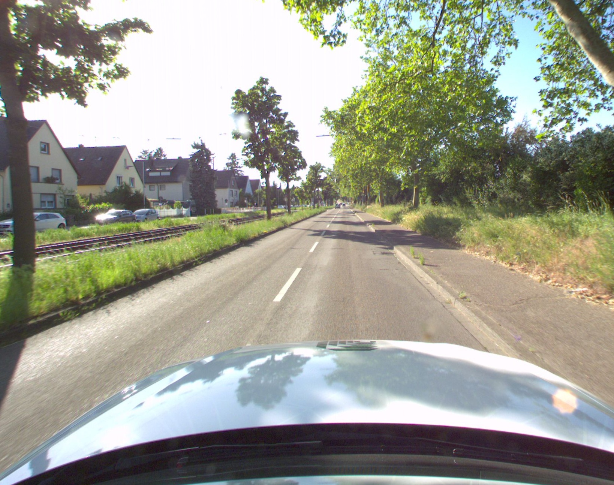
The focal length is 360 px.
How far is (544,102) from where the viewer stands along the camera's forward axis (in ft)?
30.1

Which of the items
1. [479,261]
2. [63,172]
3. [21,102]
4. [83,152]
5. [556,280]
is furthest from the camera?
[83,152]

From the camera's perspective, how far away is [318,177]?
216 ft

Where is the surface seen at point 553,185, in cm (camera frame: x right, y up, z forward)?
(1222, 274, 1671)

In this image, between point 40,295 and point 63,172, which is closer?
point 40,295

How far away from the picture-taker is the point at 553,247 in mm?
6602

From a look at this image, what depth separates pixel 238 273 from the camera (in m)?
8.32

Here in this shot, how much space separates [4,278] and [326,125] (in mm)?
19645

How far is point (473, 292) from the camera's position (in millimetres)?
5437

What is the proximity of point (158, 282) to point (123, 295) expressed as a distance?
1081mm

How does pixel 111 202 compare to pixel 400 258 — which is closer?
pixel 400 258

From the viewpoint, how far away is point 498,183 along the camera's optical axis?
22.1 m

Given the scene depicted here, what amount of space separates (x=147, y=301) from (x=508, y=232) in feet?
25.2

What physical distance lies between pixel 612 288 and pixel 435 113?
7.02 metres

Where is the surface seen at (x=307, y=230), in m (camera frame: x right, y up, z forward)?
(0.14, 0.70, 20.50)

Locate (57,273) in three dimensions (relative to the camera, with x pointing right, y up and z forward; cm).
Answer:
(-401, -46, 644)

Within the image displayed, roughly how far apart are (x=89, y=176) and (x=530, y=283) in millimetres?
54571

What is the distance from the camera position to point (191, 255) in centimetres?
1015

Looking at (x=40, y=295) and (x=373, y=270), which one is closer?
(x=40, y=295)

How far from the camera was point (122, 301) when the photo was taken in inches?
249

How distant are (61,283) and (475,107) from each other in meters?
9.20

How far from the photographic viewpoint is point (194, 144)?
68.4m

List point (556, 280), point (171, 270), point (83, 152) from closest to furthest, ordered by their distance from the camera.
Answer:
point (556, 280) < point (171, 270) < point (83, 152)
